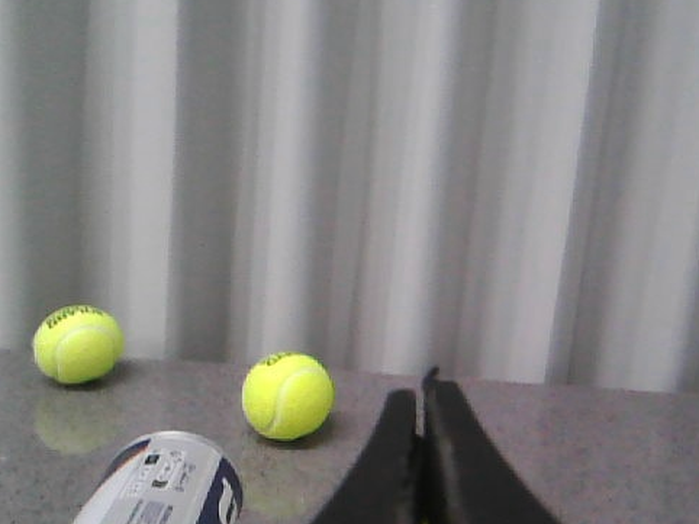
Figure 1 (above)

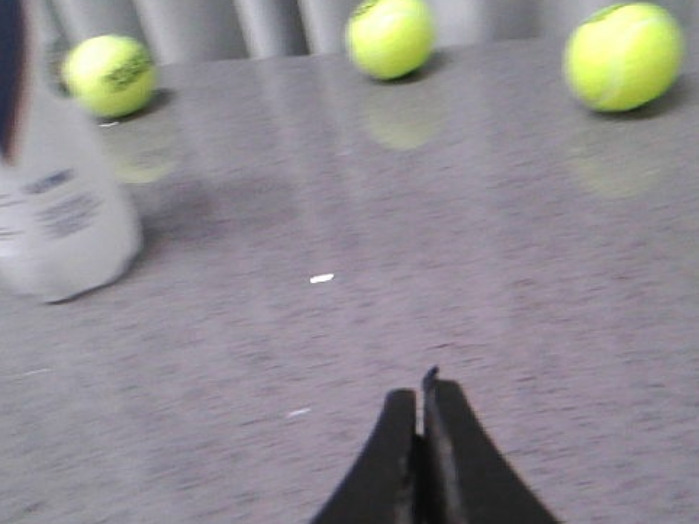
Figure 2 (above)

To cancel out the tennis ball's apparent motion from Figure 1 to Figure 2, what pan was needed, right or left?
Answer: Right
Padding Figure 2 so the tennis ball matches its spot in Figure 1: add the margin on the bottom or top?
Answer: Top
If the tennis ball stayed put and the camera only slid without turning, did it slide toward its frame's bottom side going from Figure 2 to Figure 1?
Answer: No
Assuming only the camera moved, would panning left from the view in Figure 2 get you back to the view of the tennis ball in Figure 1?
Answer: No
